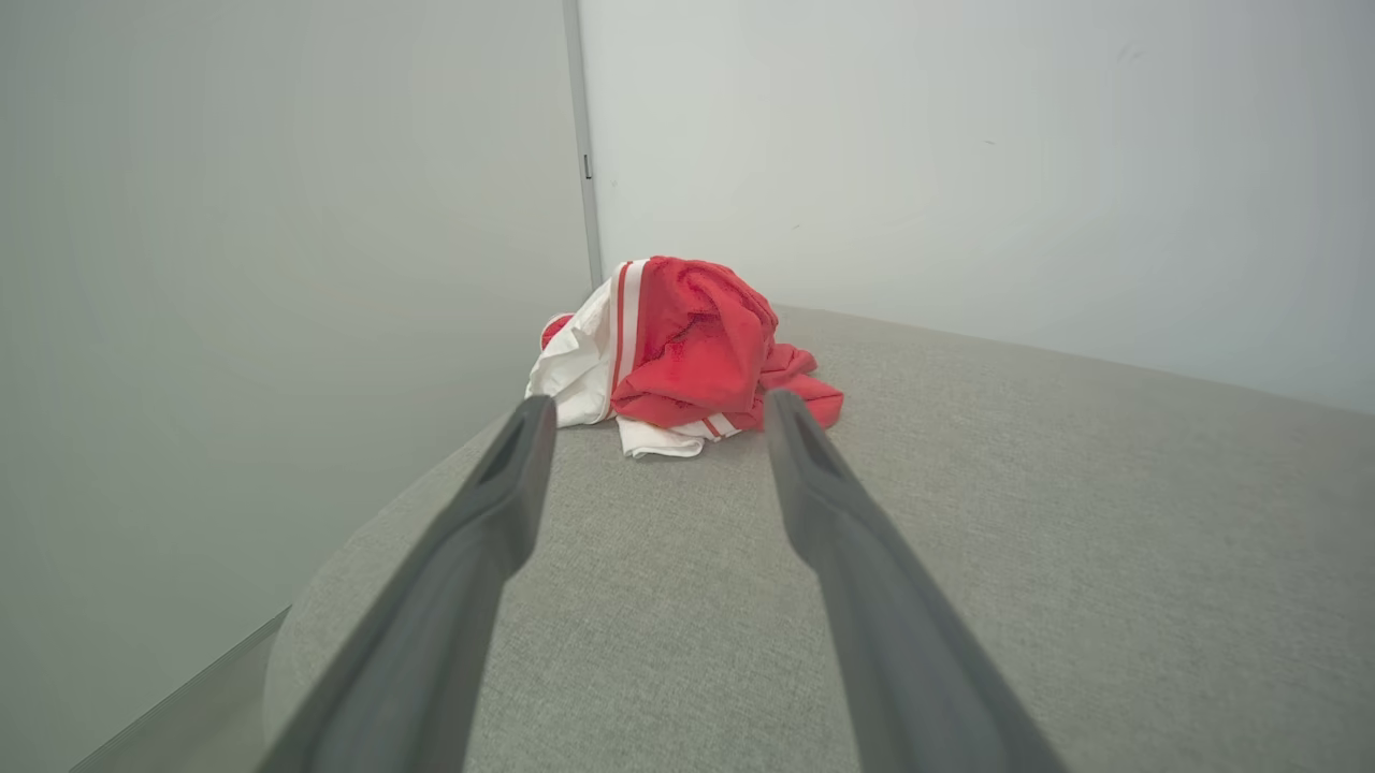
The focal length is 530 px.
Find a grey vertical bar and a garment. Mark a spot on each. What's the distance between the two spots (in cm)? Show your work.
Grey vertical bar: pixel (589, 213), depth: about 84.8 cm
Garment: pixel (666, 361), depth: about 32.4 cm
Gap across the image: about 28.7 cm
Depth gap = 84.8 - 32.4 = 52.4 cm
Straight-line distance = sqrt(gap across the image^2 + depth gap^2) = sqrt(28.7^2 + 52.4^2) = 59.7 cm
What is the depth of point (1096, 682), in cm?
20.2
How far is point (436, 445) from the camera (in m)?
0.693
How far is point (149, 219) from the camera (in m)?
0.394
